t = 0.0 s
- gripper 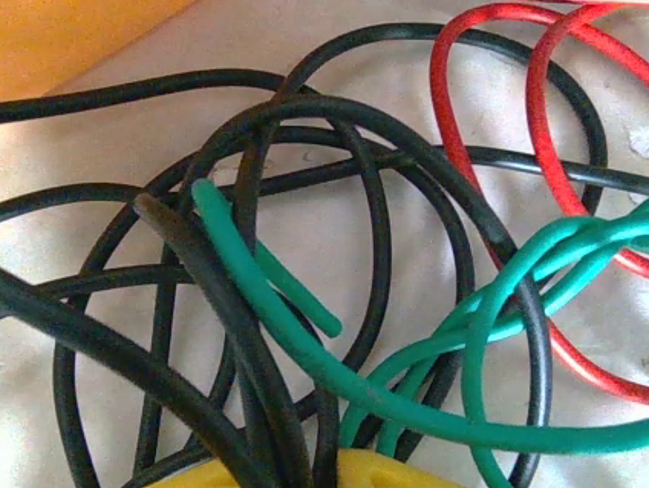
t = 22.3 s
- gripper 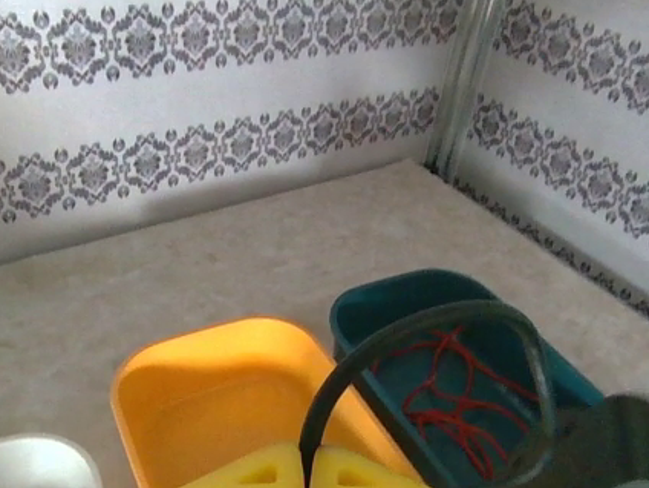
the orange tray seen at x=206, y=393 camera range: 496 millimetres
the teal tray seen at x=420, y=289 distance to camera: 574 millimetres
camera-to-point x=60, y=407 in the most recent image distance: 471 millimetres
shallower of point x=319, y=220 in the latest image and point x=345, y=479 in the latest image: Point x=345, y=479 in the latest image
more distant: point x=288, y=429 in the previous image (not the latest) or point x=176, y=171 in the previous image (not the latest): Point x=176, y=171 in the previous image (not the latest)
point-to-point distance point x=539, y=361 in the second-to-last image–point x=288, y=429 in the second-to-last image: 45 millimetres
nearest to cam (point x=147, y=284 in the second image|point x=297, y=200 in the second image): Point x=147, y=284 in the second image
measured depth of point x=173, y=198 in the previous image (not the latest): 103 millimetres
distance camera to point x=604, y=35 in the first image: 123 millimetres
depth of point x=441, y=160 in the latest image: 922 millimetres
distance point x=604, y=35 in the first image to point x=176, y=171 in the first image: 89 millimetres
